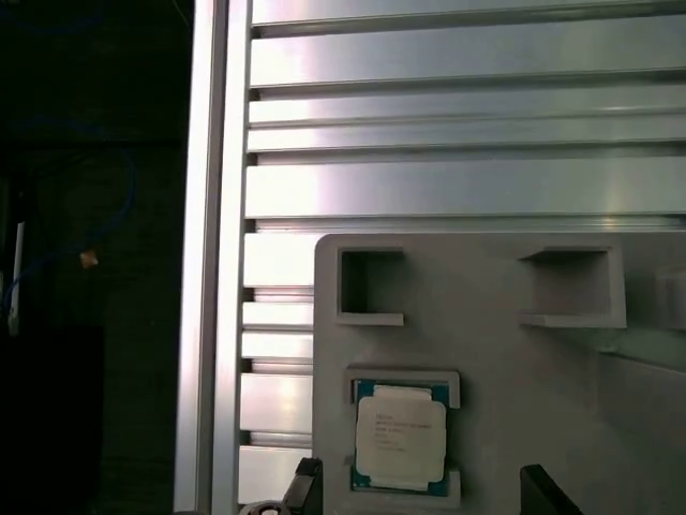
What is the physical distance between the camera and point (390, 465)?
0.219 meters

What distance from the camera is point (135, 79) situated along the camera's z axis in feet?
3.756

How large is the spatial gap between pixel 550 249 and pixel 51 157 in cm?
132.7

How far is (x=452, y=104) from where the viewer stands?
23.7 centimetres

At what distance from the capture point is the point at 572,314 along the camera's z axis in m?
0.220

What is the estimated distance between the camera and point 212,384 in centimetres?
23.9

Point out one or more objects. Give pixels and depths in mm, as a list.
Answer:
- cpu (399, 438): 220 mm

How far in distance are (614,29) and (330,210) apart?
0.187 m

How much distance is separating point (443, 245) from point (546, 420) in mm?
109

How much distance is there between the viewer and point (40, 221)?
3.739ft

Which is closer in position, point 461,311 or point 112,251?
point 461,311

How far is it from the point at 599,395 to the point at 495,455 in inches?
2.53

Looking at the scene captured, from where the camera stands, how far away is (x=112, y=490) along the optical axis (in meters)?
1.106

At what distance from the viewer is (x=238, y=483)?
23.6 cm

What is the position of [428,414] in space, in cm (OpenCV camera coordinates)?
(4.4, 7.8, 22.1)

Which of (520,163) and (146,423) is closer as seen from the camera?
(520,163)

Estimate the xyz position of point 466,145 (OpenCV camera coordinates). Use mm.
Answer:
(68, -66, 235)
